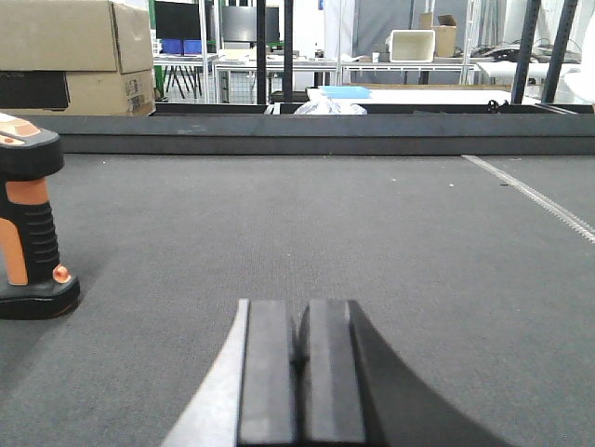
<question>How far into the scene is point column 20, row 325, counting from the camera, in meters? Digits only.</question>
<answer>0.397</answer>
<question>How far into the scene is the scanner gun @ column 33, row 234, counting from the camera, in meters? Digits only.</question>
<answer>0.389</answer>
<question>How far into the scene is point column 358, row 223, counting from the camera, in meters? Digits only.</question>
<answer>0.605</answer>
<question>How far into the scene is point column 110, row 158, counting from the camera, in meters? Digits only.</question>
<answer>0.906</answer>
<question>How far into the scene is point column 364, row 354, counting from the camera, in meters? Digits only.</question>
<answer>0.092</answer>
